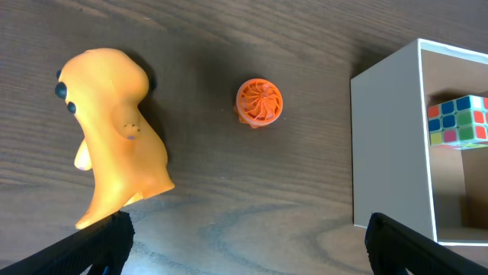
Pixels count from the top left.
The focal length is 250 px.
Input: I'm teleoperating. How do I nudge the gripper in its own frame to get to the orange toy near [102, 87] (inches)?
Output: left: 4.5 in, up: 0.9 in, forward: 4.8 in
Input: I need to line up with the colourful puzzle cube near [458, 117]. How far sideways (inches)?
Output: right: 10.5 in
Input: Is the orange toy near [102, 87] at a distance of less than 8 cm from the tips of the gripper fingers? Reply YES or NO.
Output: NO
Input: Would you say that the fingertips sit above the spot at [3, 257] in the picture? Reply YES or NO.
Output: YES
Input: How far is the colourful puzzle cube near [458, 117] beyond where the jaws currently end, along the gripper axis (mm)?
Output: 219 mm
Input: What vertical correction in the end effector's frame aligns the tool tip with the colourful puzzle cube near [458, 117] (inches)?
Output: down: 1.6 in
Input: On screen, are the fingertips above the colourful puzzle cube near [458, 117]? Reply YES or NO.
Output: NO
